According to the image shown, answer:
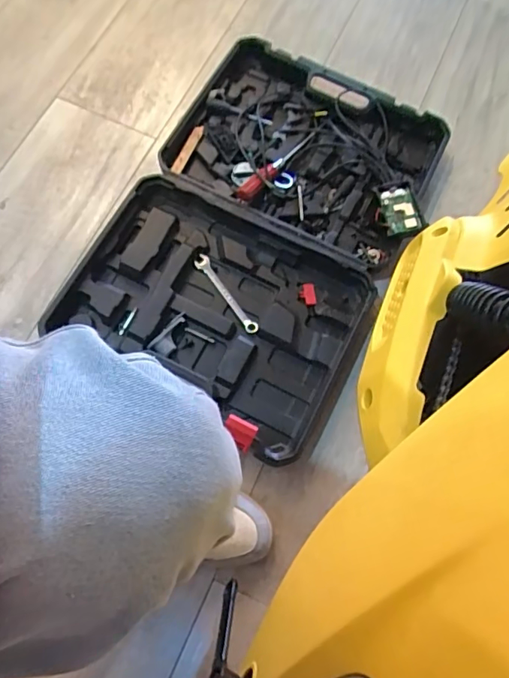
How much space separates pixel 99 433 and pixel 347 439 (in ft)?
1.917

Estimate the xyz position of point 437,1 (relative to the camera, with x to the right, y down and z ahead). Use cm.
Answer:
(37.6, -69.5, 106.2)

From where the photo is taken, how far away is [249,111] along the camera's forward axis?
907 mm

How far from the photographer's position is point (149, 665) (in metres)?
0.652

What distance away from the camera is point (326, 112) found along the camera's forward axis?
910 mm

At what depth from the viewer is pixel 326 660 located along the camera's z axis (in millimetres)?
334

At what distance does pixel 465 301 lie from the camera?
49.2 cm

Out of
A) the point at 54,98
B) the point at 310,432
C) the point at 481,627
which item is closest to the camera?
the point at 481,627

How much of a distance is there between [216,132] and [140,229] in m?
0.227

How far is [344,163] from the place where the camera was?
34.78 inches

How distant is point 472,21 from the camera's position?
1050mm

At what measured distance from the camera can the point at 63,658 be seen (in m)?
0.223

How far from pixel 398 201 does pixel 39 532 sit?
77.2cm

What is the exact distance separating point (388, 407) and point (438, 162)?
1.870 ft

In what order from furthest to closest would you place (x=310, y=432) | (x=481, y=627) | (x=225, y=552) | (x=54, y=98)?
1. (x=54, y=98)
2. (x=310, y=432)
3. (x=225, y=552)
4. (x=481, y=627)

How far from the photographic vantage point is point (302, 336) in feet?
2.584

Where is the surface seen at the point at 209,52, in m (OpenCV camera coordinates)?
(-0.087, -0.561, 1.009)

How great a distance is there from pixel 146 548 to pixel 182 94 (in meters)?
0.935

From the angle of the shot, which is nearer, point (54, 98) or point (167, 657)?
point (167, 657)

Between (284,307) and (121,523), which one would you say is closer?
(121,523)

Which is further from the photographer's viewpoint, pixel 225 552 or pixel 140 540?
pixel 225 552

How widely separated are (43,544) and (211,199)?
70.6 centimetres

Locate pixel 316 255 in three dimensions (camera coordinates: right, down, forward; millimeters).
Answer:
(97, -131, 808)
